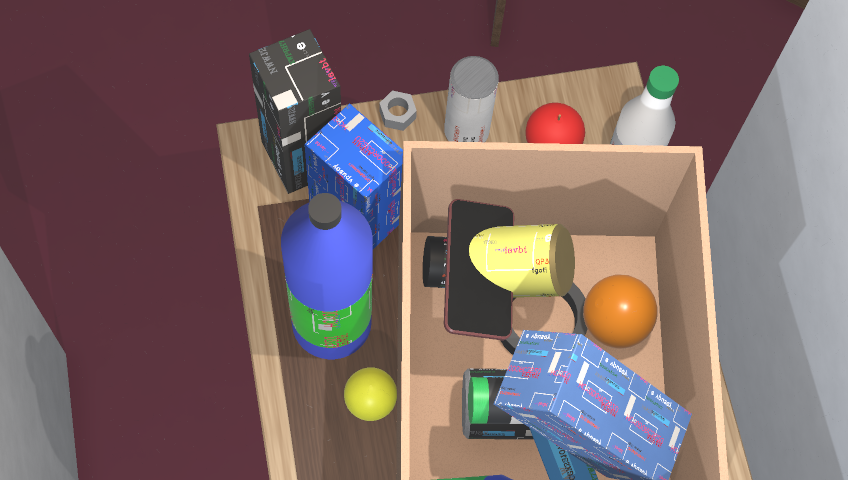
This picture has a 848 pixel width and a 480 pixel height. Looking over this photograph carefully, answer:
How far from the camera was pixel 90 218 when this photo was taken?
243.3 centimetres

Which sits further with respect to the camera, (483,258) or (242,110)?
(242,110)

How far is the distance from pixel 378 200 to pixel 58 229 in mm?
1062

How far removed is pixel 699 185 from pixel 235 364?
110.5 centimetres

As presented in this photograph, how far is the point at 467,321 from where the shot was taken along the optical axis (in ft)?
4.76

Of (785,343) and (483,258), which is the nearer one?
(483,258)

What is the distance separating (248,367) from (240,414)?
79 mm

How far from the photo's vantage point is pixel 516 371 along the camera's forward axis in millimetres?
1346

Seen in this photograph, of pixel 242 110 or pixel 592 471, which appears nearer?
pixel 592 471

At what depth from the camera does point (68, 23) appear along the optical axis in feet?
8.45

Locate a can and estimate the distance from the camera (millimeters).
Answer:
(470, 100), 1575 millimeters

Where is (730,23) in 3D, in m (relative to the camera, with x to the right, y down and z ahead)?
(0.556, -0.393, 2.628)

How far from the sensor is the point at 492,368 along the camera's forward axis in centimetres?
158.5

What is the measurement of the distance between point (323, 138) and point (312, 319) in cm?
19.0

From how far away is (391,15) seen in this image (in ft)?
8.55

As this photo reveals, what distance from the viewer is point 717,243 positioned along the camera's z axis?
220.4 cm

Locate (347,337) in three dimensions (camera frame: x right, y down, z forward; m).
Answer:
(-0.081, 0.103, 1.529)

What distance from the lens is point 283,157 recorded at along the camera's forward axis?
1572 millimetres
